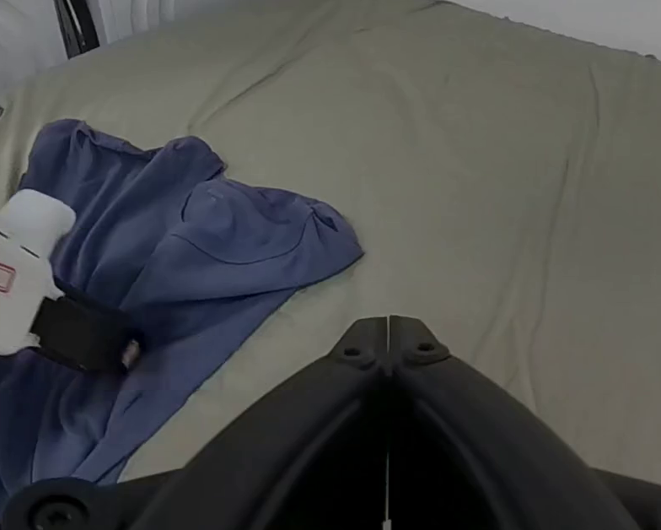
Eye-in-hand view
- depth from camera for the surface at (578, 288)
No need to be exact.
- 371 mm
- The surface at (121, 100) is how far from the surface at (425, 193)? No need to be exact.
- 475 mm
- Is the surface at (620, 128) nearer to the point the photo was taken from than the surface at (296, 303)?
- no
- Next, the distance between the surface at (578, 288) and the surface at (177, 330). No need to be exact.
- 328 mm
